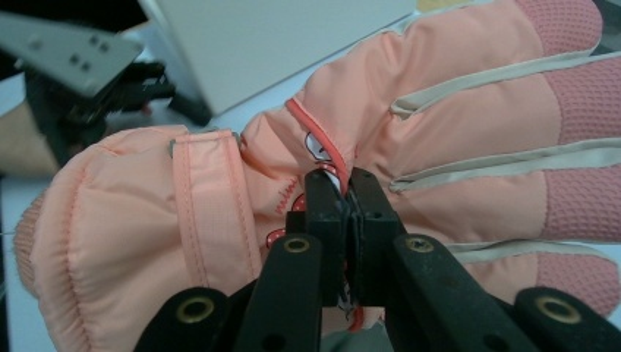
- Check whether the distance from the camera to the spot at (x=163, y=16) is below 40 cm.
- yes
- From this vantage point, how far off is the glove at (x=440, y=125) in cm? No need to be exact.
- 12 cm
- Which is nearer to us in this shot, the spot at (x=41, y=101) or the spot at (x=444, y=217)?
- the spot at (x=444, y=217)
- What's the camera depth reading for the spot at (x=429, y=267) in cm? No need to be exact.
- 6 cm
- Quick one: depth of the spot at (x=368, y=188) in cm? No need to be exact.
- 9 cm
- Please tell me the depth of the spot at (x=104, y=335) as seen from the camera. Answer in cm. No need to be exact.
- 10 cm
